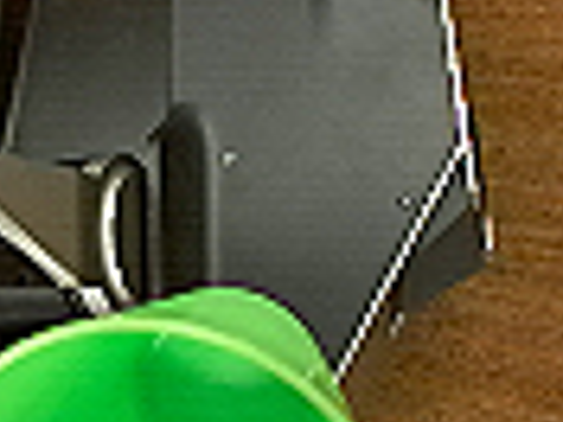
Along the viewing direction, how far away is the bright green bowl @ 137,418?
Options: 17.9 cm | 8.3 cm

17.9 cm

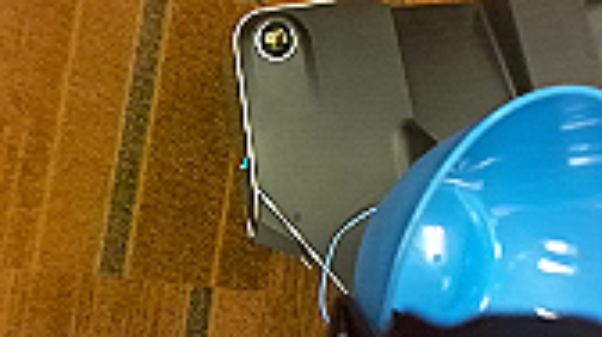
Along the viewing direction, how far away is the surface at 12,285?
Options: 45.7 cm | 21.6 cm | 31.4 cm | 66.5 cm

66.5 cm

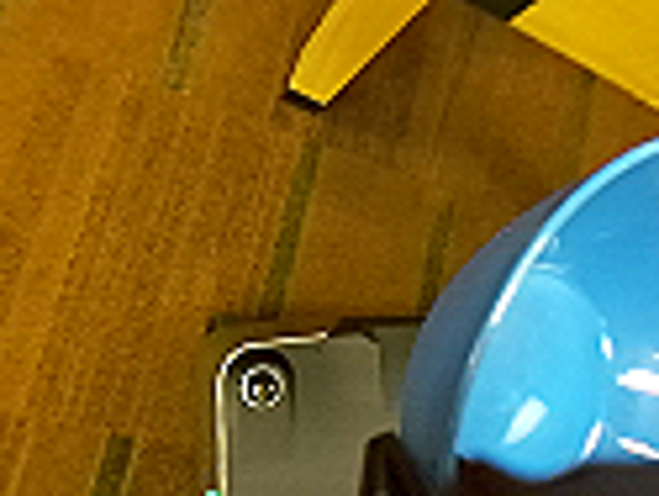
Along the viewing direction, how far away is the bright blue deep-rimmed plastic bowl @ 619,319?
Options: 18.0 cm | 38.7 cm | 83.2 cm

18.0 cm

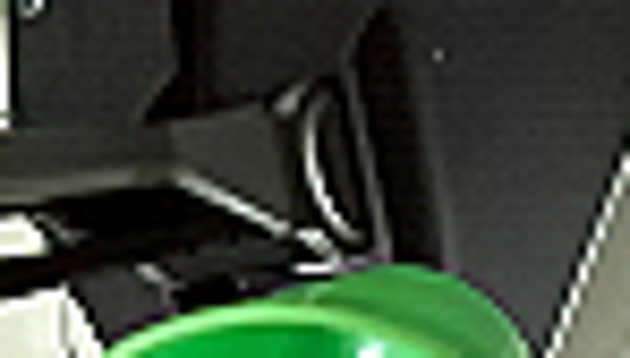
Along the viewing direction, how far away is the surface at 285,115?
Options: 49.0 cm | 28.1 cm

49.0 cm

